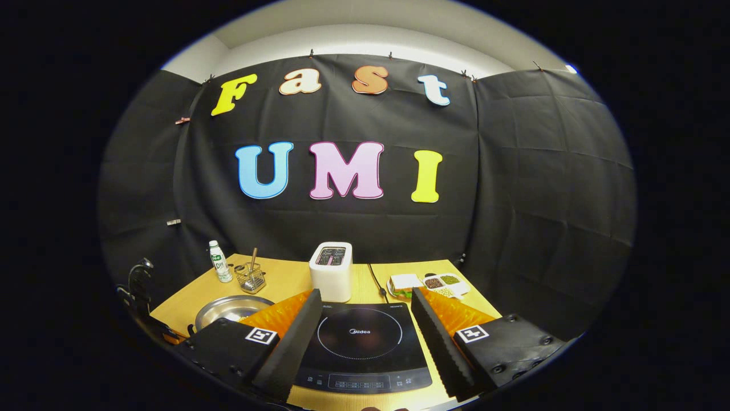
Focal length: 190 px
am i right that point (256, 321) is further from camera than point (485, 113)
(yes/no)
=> no
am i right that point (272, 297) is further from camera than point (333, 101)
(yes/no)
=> no
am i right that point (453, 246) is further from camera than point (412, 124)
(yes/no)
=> yes
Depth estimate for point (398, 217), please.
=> approx. 99.9 cm
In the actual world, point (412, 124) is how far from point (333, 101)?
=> approx. 47.1 cm
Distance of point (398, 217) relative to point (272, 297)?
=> approx. 76.5 cm
